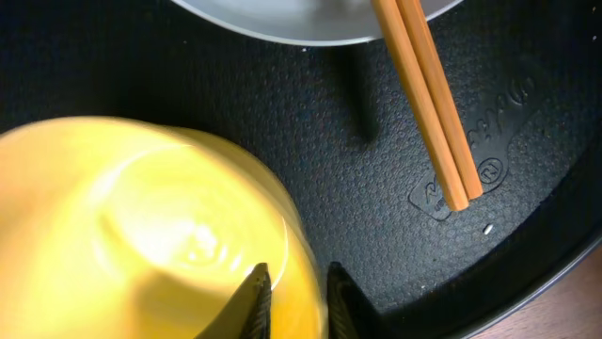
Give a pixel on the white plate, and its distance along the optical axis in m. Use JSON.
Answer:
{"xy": [311, 19], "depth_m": 0.122}

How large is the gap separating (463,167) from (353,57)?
0.210ft

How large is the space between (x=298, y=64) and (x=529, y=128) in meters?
0.119

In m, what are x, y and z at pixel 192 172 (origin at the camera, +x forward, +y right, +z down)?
(0.123, -0.044, 0.001)

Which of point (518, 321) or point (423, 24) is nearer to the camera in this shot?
point (423, 24)

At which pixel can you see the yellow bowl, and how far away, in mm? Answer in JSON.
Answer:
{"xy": [140, 217], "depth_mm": 128}

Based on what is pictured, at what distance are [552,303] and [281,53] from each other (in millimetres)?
216

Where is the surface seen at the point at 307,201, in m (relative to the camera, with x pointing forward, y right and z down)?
(0.149, 0.003, 0.015)

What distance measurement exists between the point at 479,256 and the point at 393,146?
84 mm

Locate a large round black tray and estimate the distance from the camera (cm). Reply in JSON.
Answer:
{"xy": [376, 207], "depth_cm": 15.4}

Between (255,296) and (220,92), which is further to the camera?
(220,92)

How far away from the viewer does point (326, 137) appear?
141 mm

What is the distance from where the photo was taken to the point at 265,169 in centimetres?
13.6

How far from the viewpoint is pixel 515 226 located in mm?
165

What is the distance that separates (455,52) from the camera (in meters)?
0.137

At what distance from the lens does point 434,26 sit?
0.132m

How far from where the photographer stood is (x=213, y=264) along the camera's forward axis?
138 mm

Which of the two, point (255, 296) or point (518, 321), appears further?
point (518, 321)

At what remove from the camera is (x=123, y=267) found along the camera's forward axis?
131 mm

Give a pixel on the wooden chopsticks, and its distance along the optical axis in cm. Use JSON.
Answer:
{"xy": [427, 104], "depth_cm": 10.6}

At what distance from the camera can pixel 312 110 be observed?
137mm
